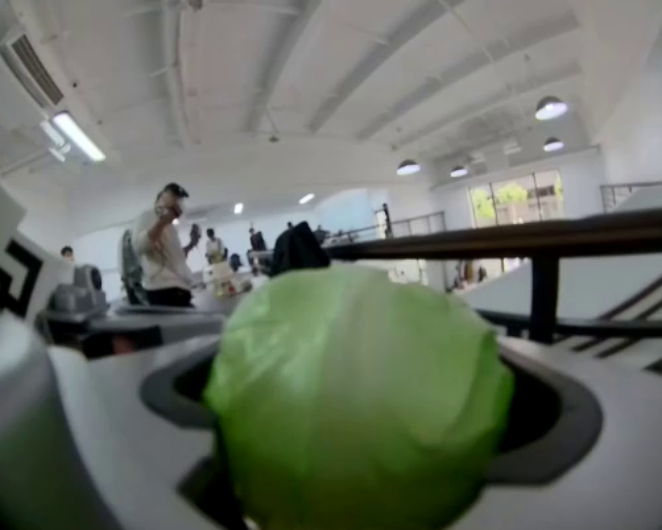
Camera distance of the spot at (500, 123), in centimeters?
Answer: It's 342.1 centimeters away.
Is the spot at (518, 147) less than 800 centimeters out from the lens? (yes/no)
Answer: yes
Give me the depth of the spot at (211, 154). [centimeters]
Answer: I'd say 337.5 centimeters.
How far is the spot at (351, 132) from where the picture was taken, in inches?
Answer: Close to 178.2 inches.
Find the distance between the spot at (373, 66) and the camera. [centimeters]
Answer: I'd estimate 222.7 centimeters.
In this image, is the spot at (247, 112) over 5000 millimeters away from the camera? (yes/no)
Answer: no
